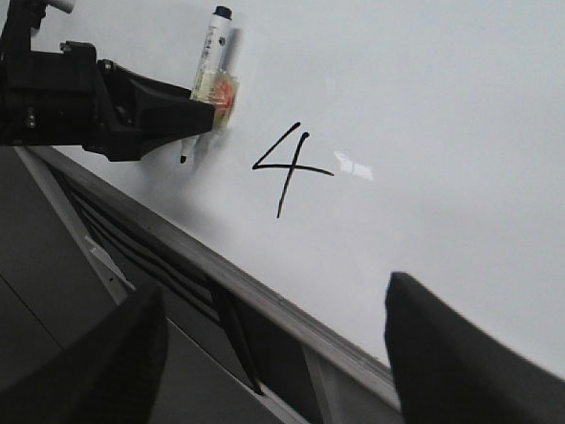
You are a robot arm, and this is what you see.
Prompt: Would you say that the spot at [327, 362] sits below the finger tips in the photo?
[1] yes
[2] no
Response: 1

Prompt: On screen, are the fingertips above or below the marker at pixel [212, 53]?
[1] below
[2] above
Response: 1

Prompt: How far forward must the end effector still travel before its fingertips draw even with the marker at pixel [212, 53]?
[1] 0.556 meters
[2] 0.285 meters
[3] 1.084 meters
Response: 2

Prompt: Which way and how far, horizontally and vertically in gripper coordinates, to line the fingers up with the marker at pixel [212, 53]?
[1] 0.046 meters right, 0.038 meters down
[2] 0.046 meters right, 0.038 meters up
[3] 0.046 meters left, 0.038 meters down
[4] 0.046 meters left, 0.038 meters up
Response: 4

